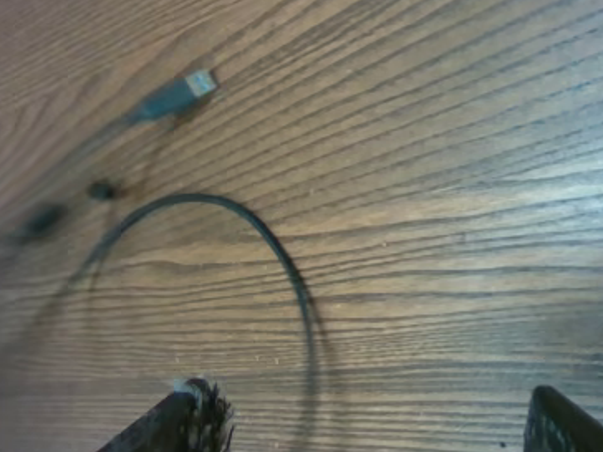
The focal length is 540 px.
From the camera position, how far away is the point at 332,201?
0.26 metres

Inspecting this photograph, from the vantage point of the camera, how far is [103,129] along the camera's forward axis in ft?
1.17

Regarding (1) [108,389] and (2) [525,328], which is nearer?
(2) [525,328]

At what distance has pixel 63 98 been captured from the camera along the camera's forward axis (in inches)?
14.99

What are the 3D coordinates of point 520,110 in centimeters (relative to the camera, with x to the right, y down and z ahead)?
(8.7, -4.6, 20.3)

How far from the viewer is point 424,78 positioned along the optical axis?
0.23 meters

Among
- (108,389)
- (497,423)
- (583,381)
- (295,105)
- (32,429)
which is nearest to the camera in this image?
(583,381)

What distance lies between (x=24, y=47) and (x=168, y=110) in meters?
0.16

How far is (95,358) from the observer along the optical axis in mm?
364

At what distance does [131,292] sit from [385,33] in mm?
215

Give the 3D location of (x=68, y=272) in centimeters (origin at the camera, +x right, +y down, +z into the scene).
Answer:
(-15.0, 3.0, 38.0)

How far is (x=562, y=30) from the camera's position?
0.19 meters

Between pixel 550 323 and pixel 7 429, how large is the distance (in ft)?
1.30

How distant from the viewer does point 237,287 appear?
0.960 feet

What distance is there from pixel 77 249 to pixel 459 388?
0.27 m

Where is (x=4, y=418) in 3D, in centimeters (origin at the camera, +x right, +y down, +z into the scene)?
(-21.3, 14.0, 42.9)

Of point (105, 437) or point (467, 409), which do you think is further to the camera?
point (105, 437)

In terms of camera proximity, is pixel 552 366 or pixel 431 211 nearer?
pixel 552 366

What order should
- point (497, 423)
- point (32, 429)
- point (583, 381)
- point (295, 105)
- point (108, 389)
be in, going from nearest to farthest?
point (583, 381) → point (497, 423) → point (295, 105) → point (108, 389) → point (32, 429)

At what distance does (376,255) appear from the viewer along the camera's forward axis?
243mm

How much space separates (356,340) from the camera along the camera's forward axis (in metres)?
0.25

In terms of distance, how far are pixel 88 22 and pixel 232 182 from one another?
16.3cm

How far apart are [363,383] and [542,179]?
4.82 inches
